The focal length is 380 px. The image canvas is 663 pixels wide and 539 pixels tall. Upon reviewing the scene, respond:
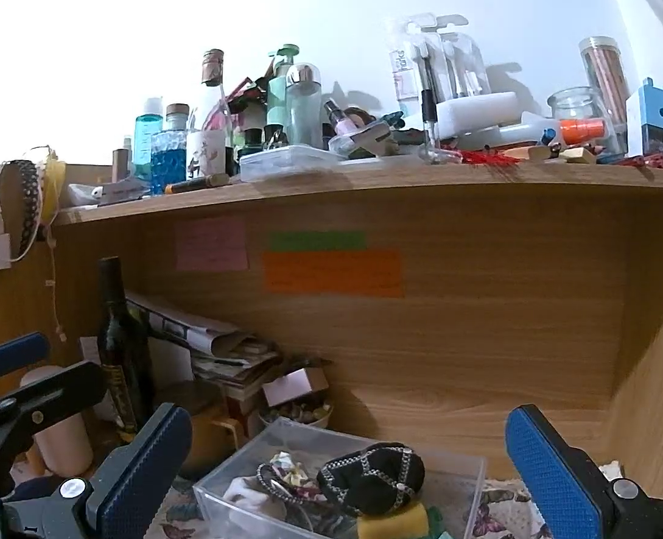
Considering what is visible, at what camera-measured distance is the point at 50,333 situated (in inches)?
16.95

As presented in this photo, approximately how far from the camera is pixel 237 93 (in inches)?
18.23

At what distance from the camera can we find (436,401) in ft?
1.639

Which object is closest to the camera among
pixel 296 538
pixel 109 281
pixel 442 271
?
pixel 296 538

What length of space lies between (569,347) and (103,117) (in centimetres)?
97.0

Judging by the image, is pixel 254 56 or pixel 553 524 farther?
pixel 254 56

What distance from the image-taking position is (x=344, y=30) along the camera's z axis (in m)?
0.487

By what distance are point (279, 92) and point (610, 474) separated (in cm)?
61.6

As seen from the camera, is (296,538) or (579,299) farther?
(579,299)

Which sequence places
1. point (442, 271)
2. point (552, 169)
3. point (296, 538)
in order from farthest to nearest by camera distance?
point (442, 271) > point (296, 538) > point (552, 169)

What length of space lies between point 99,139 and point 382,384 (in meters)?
0.765

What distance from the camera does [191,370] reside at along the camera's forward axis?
0.478 m

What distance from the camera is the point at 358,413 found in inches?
21.34

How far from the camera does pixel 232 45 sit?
1.807ft

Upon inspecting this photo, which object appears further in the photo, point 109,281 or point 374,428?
point 374,428

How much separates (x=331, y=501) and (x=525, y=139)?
37.2 centimetres

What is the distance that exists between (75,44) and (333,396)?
42.71 inches

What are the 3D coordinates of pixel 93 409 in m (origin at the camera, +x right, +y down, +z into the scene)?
(-0.389, 0.215, 0.489)

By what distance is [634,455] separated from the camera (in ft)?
0.950

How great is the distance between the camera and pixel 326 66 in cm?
50.5

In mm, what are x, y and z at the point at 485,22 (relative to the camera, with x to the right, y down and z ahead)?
(210, -358, 417)

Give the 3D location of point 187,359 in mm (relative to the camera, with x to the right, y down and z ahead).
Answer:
(-196, 119, 475)

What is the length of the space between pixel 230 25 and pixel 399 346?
0.609 metres
